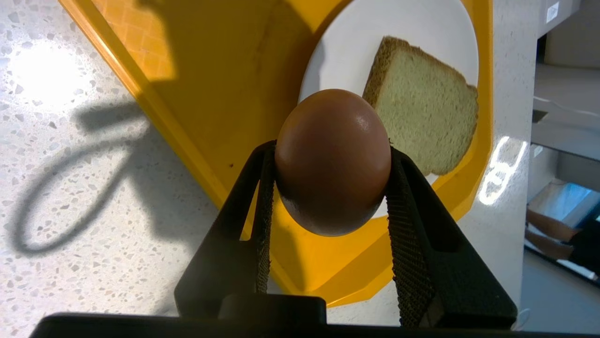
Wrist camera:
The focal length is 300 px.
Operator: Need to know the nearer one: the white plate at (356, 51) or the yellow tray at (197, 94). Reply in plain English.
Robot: The yellow tray is closer to the camera.
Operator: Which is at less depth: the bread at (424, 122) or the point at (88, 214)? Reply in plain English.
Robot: The point at (88, 214) is the nearer one.
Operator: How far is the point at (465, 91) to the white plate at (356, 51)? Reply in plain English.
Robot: approx 12.2 centimetres
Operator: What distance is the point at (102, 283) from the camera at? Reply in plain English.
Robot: 21.1 centimetres from the camera.
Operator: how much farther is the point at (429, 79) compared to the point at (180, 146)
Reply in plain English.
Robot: About 6.4 centimetres further away.
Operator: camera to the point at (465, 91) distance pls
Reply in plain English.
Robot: Roughly 27.9 centimetres.
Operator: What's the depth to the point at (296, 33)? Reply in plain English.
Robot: About 20.9 centimetres from the camera.
